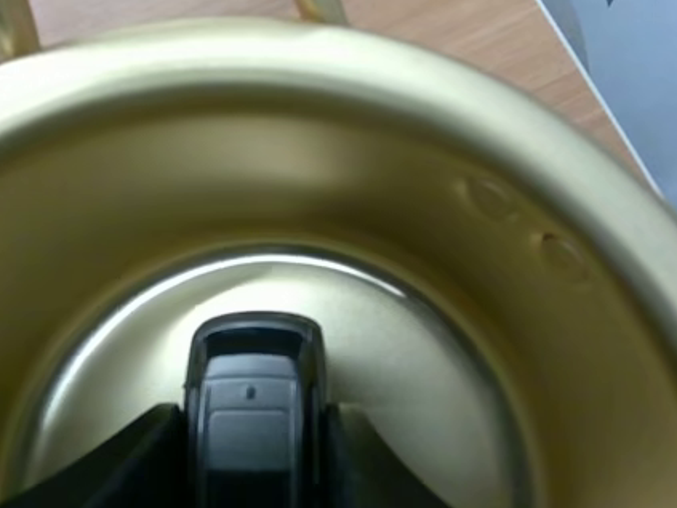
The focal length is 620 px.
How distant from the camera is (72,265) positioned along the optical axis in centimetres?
13.0

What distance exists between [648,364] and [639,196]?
2.4cm

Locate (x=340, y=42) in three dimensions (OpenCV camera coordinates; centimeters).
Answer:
(0.0, -3.2, 9.4)

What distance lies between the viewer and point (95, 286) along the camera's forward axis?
0.141 metres

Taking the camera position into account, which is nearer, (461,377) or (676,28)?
(461,377)

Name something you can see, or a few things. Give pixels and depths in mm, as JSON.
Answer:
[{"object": "pot", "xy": [580, 351], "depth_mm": 106}, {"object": "small black toy car", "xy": [252, 388], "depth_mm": 107}]

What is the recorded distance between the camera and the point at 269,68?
0.312 feet

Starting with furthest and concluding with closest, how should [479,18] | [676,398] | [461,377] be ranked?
[479,18] → [461,377] → [676,398]

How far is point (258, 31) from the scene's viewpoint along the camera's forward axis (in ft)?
0.314

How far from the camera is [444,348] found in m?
0.144

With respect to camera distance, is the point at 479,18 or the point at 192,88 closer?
the point at 192,88

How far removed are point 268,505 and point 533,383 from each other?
0.193 feet

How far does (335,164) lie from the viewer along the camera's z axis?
4.43 inches

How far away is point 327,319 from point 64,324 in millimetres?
61

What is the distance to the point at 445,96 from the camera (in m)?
0.092

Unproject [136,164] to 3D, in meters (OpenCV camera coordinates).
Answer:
(-0.036, -0.016, 0.111)

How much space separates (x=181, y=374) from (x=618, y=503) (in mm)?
95

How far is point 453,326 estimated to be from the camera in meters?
0.143
